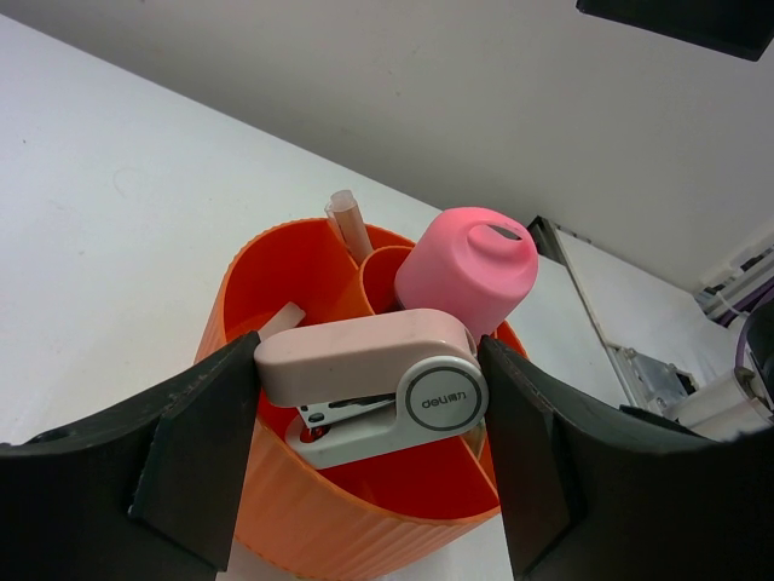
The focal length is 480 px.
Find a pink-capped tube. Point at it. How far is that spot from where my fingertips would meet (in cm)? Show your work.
Where the fingertips would meet: pixel (370, 350), depth ≈ 14.9 cm
Pink-capped tube: pixel (465, 270), depth ≈ 15.1 cm
Forward = object depth − fingertip depth = 15.1 − 14.9 = 0.2 cm
Right of the fingertips ≈ 3.0 cm
Down from the fingertips ≈ -2.5 cm
Total distance = √(forward² + right² + down²) = √(0.2² + 3.0² + (-2.5)²) = 3.9 cm
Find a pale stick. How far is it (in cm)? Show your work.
Pixel: (351, 224)
Edge pixels: (337, 234), (363, 221)
Size in pixels = √((363 − 337)² + (234 − 221)²) = 29 px
True size ≈ 1.3 cm
Depth = focal length × true size ÷ size in pixels = 480 × 1.3 ÷ 29 = 21.5 cm
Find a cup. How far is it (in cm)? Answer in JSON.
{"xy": [315, 522], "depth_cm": 15.3}
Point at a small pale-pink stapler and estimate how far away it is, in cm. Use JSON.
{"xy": [364, 364], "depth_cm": 12.4}
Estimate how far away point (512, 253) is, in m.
0.160
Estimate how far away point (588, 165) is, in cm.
56.4
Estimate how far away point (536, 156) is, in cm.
55.4
